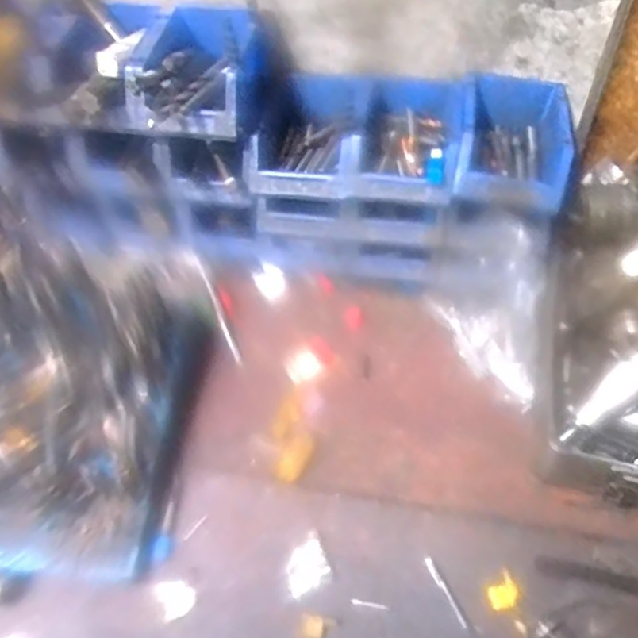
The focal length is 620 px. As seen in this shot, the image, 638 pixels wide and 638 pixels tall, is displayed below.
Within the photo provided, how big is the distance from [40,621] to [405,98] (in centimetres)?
64.2

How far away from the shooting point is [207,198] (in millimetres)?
685

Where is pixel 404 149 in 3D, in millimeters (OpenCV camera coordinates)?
(89, -178, 652)

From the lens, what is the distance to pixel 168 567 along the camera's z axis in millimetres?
588

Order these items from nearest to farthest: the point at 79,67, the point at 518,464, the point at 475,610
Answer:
the point at 475,610, the point at 518,464, the point at 79,67

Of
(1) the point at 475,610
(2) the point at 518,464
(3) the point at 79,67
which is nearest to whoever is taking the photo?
(1) the point at 475,610

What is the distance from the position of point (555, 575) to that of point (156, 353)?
44.1 cm

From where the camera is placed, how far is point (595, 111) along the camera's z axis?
0.631m

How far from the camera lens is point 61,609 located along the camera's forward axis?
0.567 meters

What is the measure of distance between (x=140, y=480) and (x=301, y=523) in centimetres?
16.2

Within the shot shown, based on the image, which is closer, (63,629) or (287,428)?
(63,629)

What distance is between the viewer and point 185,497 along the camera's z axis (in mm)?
613

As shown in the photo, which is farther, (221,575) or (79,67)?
(79,67)

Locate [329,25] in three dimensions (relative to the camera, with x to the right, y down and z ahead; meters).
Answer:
(0.011, -0.311, 0.660)

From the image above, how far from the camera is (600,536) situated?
0.575 metres

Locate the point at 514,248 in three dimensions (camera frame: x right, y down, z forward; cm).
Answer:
(19.9, -7.1, 63.2)

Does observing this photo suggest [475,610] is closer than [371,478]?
Yes

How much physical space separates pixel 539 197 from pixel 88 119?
44.3cm

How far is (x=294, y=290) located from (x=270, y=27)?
283mm

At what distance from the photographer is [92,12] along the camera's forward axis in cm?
64.5

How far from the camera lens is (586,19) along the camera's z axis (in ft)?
1.987

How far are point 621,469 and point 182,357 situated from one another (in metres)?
0.440

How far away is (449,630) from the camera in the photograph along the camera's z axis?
1.780ft
